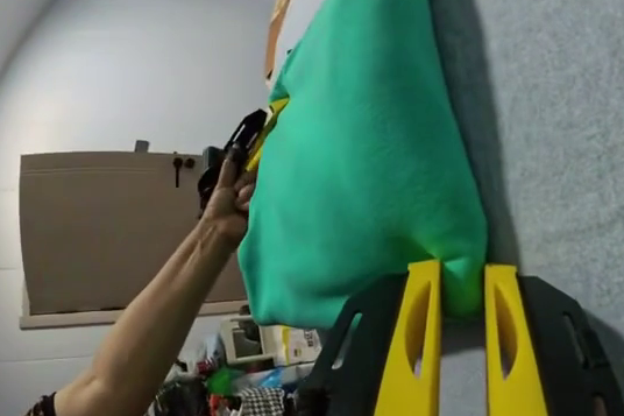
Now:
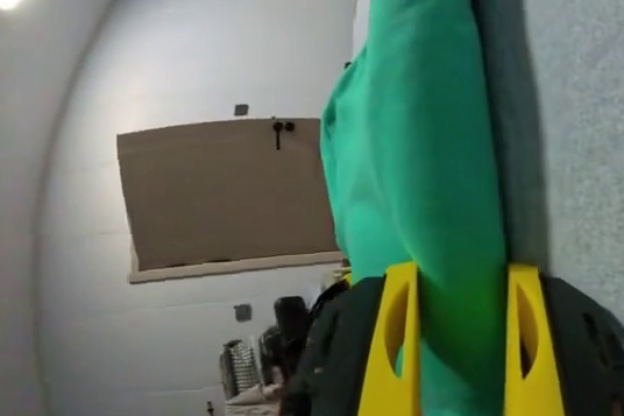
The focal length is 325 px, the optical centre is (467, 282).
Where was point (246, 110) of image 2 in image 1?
[146, 145]
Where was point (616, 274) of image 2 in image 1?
[563, 92]
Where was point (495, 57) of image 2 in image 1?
[442, 5]
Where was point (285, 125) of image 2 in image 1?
[186, 161]
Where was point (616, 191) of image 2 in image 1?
[552, 44]
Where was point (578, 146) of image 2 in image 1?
[517, 31]
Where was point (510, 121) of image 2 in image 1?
[456, 39]
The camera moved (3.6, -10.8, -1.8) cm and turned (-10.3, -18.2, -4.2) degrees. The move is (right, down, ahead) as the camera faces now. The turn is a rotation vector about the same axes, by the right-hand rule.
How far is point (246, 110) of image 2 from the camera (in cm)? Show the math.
Match in image 1: (146, 145)
Lens distortion: too large to triangulate
Estimated depth ≈ 185.7 cm
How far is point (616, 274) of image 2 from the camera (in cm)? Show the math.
Match in image 1: (563, 92)
Lens distortion: too large to triangulate
Estimated depth ≈ 12.0 cm
